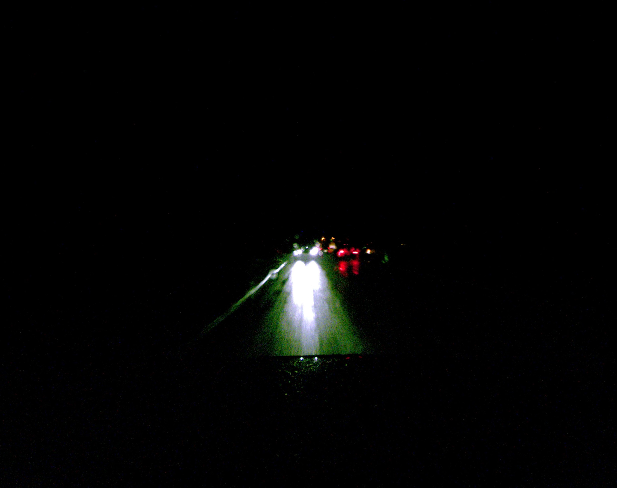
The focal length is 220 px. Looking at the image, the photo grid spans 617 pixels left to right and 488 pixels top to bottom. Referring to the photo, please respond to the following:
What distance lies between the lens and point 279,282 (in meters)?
9.83

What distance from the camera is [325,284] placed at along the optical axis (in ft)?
29.8

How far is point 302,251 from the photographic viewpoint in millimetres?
23518

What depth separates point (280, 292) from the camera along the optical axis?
25.5 feet

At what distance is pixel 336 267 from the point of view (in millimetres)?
15229

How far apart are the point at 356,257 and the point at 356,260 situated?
2287 mm

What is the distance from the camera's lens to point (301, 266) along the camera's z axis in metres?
16.8

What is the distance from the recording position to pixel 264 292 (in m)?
7.77

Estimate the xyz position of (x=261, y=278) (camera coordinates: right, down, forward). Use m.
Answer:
(-2.29, 1.50, 10.22)

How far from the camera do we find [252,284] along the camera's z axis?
28.4 ft

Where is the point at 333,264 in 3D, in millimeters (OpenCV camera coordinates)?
(1987, 1503, 18210)

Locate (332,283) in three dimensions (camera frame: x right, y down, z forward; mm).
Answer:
(964, 1575, 9260)

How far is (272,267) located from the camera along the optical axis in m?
14.5

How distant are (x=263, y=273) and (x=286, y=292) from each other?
15.1 ft
